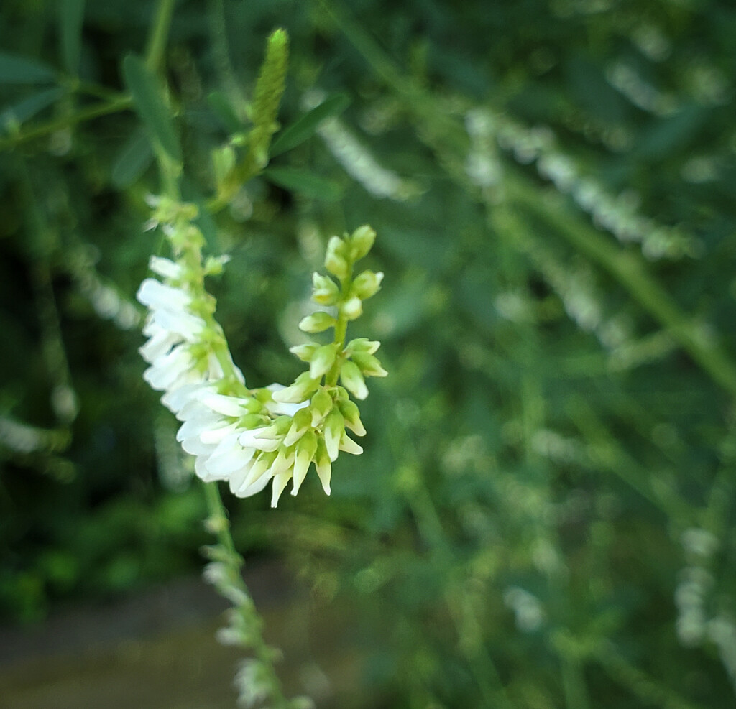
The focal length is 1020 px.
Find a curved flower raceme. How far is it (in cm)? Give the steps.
Position in the image: (221, 388)
Opposite edges: (154, 202), (329, 493)
Size in pixels = √((329 - 154)² + (493 - 202)²) = 340 px
Real size ≈ 2.5 cm
Distance from the camera = focal length × real size / size in pixels = 1020 × 2.5 / 340 = 7.5 cm
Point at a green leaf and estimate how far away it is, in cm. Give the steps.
Position in the image: (151, 105)
Opposite edges: (128, 54), (178, 161)
Size in pixels = √((178 - 128)² + (161 - 54)²) = 118 px
Real size ≈ 1.2 cm
Distance from the camera = focal length × real size / size in pixels = 1020 × 1.2 / 118 = 10.4 cm
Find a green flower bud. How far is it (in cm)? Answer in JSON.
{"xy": [303, 458], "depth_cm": 7.0}
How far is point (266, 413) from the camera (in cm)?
7.8
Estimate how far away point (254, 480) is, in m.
0.073
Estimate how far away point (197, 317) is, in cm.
8.1
